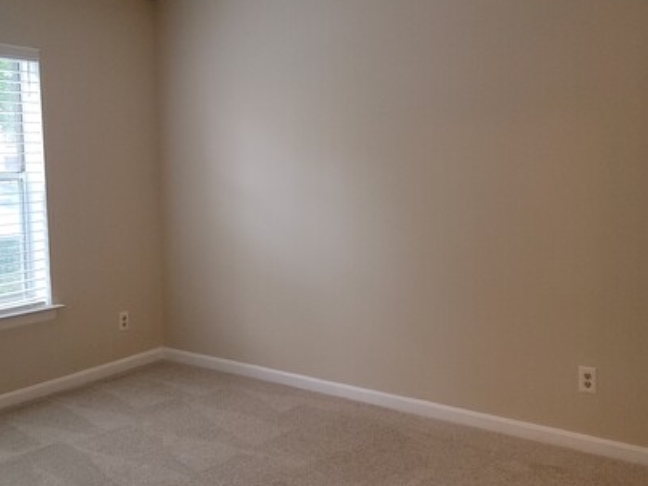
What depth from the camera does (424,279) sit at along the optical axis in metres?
3.40

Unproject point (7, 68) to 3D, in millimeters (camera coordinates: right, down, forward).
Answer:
(-1770, -977, 3489)

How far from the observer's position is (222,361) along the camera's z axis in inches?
166

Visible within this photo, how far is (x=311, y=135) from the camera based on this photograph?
3694mm

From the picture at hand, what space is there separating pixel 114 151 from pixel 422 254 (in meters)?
2.09

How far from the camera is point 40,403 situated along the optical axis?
3633 millimetres

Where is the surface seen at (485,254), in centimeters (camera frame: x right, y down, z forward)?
(79, 5, 321)

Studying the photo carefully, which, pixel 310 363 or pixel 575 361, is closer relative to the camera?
pixel 575 361

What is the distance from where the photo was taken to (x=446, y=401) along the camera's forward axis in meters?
3.41

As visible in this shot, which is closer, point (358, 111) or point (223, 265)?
point (358, 111)

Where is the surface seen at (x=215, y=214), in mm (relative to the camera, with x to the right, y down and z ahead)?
(-708, -190, 4163)

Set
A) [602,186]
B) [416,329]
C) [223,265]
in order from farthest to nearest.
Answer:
[223,265] → [416,329] → [602,186]

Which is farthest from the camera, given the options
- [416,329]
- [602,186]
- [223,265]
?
[223,265]

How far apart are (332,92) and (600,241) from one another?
1.60 meters

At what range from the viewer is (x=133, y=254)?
426cm

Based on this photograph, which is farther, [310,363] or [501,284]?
[310,363]

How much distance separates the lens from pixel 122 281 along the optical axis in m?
4.20

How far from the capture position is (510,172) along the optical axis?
3.09m

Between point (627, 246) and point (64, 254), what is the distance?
304cm

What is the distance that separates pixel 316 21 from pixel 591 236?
1.85 meters

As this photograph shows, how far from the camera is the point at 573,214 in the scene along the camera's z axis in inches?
117

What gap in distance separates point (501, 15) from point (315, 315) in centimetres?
191

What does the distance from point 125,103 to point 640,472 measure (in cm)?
349
